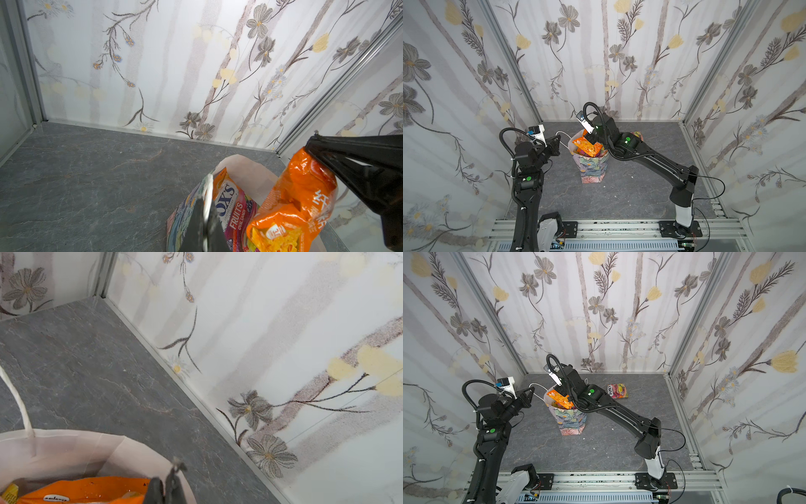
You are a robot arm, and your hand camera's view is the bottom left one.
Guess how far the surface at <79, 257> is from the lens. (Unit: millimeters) about 572 millimeters
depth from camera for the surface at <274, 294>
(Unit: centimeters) about 48.6 centimeters
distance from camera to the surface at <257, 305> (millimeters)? about 510 millimeters
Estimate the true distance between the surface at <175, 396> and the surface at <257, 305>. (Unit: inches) about 10.5 inches
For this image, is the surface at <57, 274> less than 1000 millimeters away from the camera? yes
